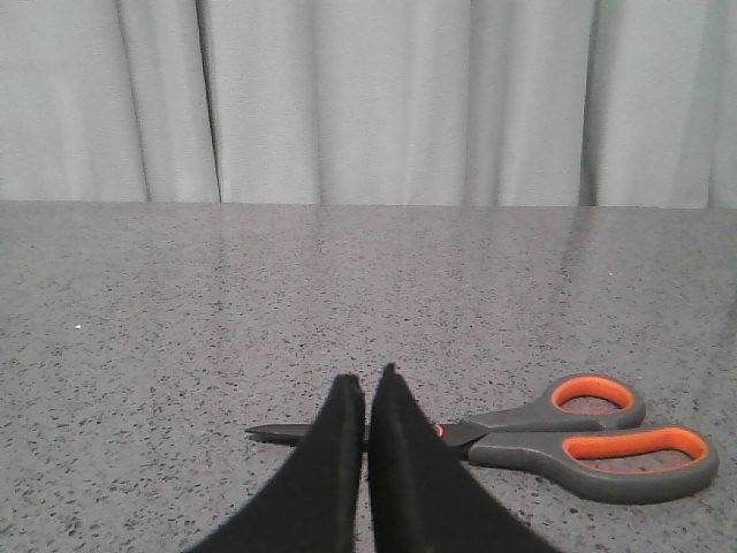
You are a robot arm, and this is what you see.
<question>lateral delta fingertips to the scissors near 542,432</question>
<answer>right 3.1 inches</answer>
<question>Moving forward 6 inches along where it's aimed, does the hand stay short of the scissors near 542,432? Answer yes or no.</question>
<answer>no</answer>
<question>Gripper frame: the scissors near 542,432's up/down offset from the tool axis?</question>
<answer>down 3.5 inches</answer>
